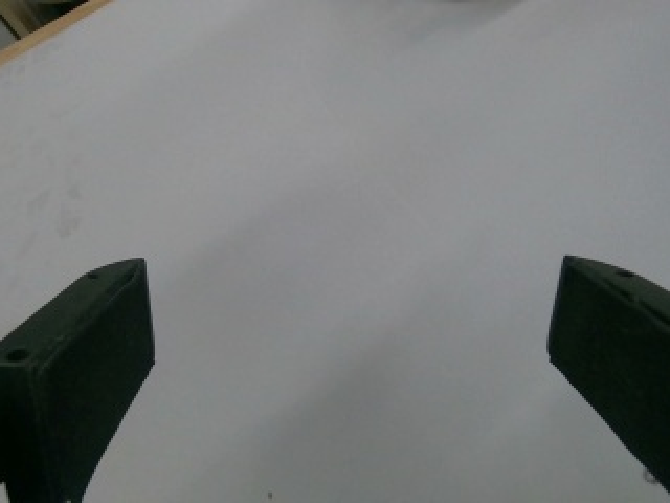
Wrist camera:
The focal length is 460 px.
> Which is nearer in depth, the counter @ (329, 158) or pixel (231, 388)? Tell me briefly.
Closer: pixel (231, 388)
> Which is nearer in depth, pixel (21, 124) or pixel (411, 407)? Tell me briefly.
Closer: pixel (411, 407)
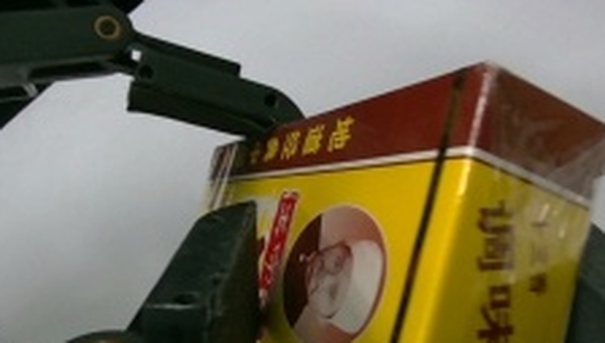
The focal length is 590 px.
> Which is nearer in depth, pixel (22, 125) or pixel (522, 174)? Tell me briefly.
Closer: pixel (522, 174)
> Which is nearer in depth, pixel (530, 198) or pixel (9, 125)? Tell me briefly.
Closer: pixel (530, 198)
